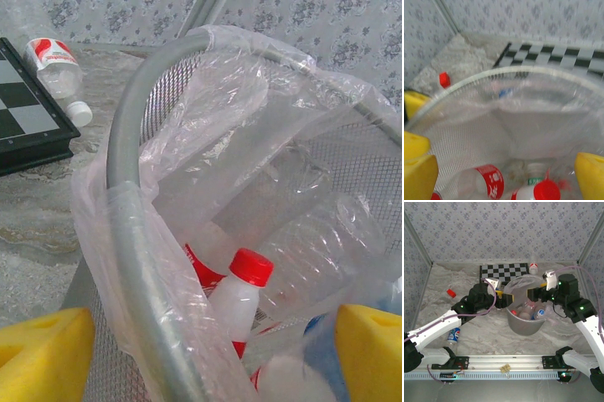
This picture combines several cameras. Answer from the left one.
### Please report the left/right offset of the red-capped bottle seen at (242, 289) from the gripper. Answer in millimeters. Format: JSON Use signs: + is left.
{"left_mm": -22}

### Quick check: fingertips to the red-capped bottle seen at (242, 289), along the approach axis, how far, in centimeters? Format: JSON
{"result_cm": 11.8}

